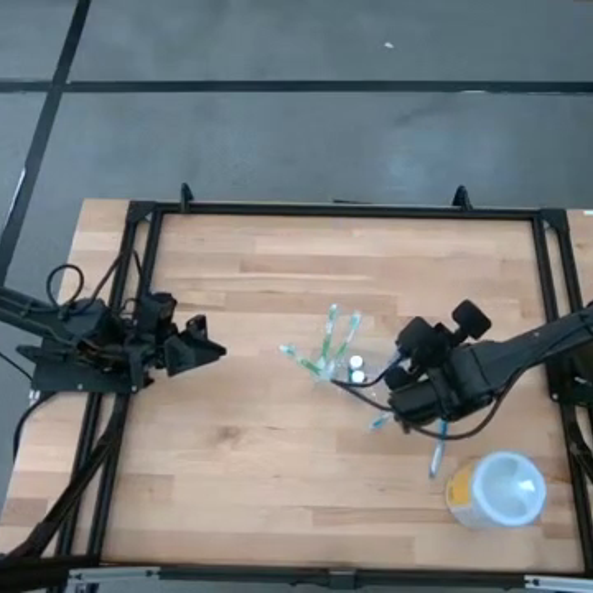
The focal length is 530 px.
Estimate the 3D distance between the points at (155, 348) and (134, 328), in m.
0.075
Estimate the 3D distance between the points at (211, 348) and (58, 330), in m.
0.253
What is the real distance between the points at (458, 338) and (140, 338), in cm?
49.1
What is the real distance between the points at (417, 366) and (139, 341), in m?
0.434
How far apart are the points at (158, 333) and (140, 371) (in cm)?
8.5
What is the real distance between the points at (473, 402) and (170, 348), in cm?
43.5
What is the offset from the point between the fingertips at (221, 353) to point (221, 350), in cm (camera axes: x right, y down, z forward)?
-0.2, -0.4, 0.9
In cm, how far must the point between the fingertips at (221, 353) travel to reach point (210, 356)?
1.9
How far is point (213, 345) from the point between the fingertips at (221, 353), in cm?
2.3
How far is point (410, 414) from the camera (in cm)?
71.2
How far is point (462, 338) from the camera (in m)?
0.820
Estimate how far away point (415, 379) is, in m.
0.829
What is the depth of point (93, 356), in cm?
90.2
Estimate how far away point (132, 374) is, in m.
0.734
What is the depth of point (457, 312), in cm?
81.0
